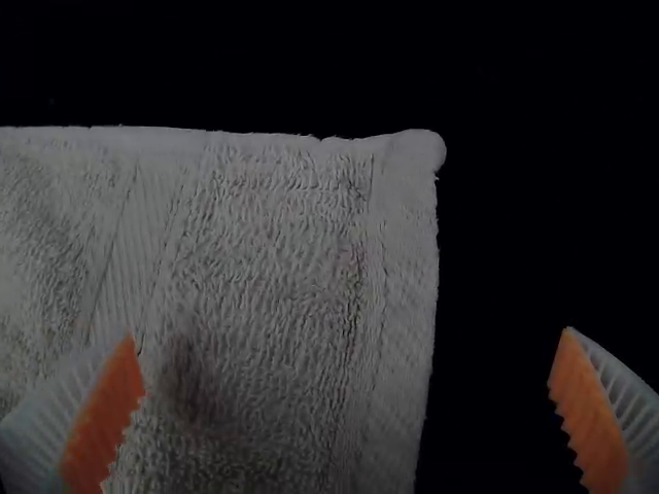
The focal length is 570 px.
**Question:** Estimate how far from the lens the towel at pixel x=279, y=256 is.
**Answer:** Approximately 0.127 m.

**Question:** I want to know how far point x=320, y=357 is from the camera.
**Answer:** Approximately 0.119 m.

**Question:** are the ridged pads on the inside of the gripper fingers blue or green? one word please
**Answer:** orange

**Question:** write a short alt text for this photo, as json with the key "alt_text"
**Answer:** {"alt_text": "a pale towel on a black surface, seen between two gripper fingers"}

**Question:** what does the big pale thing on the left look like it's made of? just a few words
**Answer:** looped terry cloth fabric

